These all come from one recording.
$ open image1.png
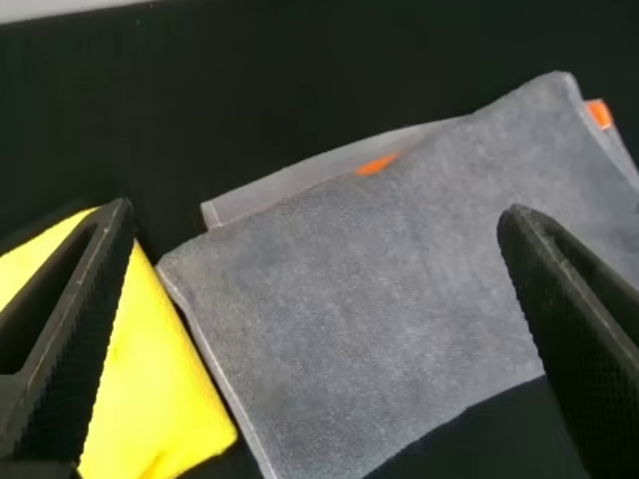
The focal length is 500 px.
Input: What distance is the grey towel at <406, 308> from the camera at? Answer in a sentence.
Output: The range from the camera to the grey towel at <406, 308> is 0.332 meters.
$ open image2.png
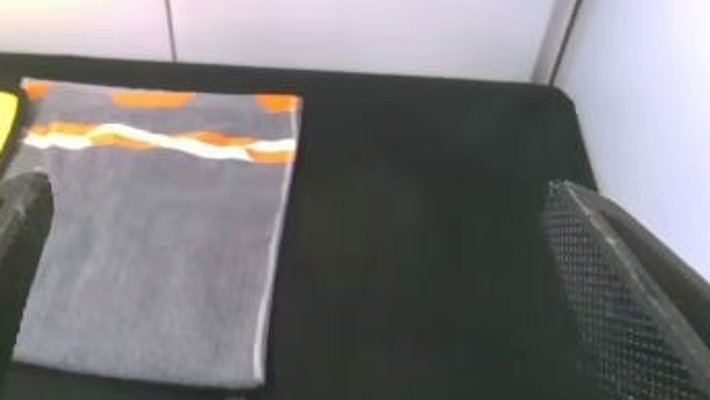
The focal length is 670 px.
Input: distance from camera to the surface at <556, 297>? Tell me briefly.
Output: The surface at <556, 297> is at a depth of 0.548 meters.
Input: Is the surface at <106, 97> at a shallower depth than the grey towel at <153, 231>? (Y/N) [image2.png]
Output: N
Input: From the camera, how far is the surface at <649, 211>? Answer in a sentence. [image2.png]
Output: Seen from the camera, the surface at <649, 211> lies at a depth of 0.560 meters.
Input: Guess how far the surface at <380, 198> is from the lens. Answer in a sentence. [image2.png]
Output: The surface at <380, 198> lies at roughly 0.619 meters from the camera.
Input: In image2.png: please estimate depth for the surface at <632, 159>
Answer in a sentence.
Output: Measured from the camera, the surface at <632, 159> is 0.596 meters away.
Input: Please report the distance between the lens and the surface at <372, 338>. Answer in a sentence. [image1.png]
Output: The distance between the lens and the surface at <372, 338> is 0.320 meters.
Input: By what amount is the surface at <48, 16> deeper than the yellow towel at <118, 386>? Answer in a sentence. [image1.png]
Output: From the viewpoint, the surface at <48, 16> is farther than the yellow towel at <118, 386> by approximately 0.092 meters.
